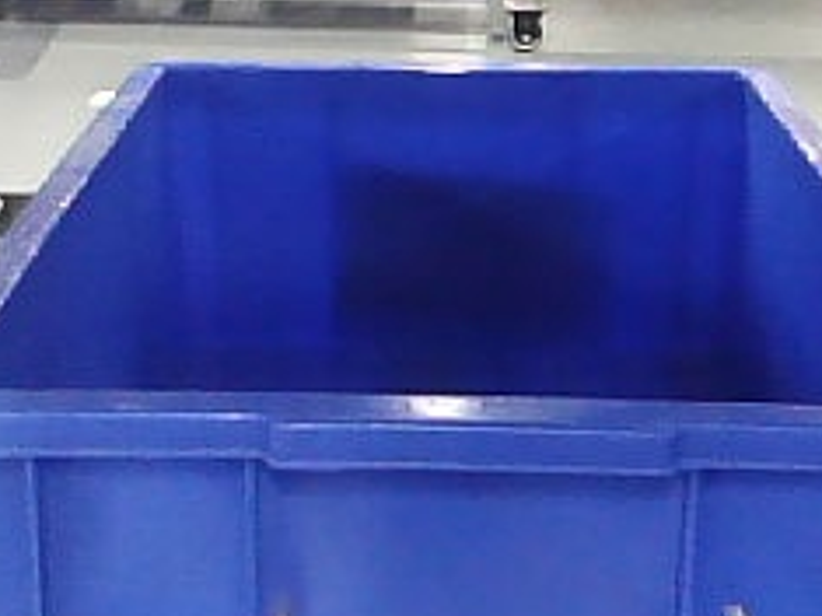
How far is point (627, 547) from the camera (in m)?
0.539
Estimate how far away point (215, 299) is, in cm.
98.9
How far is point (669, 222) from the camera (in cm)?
97.1
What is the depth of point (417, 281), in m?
0.988
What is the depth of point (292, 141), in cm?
96.6
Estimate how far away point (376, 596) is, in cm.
54.8
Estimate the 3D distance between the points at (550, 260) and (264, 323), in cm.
16.9
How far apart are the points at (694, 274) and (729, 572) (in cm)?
44.8
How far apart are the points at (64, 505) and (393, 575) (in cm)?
10.5
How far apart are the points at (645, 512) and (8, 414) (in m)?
0.197
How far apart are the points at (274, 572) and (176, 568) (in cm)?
3.1
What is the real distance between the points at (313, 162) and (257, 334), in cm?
10.7
